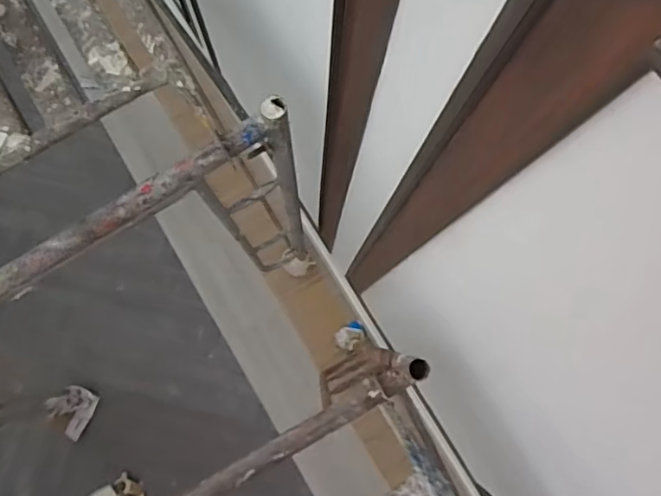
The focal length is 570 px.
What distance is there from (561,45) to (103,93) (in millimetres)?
748

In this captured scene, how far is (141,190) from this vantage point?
89.4cm

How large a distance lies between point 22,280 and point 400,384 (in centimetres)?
67.8

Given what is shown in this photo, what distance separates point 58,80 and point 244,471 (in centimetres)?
75.0

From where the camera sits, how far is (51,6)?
36.68 inches

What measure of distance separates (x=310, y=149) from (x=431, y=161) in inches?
46.82

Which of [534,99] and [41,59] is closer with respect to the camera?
[534,99]

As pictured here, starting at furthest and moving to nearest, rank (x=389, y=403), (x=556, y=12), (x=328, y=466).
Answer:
(x=328, y=466) → (x=389, y=403) → (x=556, y=12)

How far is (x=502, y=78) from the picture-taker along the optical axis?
48.0 cm

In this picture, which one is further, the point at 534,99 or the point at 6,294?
the point at 6,294

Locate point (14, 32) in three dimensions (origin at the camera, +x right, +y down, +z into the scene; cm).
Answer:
(-54.1, -36.9, 92.9)

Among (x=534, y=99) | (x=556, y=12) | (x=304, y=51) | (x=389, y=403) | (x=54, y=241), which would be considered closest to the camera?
(x=556, y=12)

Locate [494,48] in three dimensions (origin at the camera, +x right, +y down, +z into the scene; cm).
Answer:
(12.9, -15.9, 45.1)

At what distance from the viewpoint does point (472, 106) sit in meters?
0.554

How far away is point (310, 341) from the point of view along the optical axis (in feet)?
8.875

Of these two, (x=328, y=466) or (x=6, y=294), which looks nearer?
(x=6, y=294)

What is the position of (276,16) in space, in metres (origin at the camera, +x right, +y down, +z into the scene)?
(-0.159, -0.676, 1.620)

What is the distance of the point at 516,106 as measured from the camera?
0.482 m

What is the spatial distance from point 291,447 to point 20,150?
27.36 inches

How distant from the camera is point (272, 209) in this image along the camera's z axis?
2069mm

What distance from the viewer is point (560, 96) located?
42.3 centimetres

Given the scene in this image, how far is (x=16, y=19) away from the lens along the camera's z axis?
3.066 ft

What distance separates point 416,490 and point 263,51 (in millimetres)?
1257
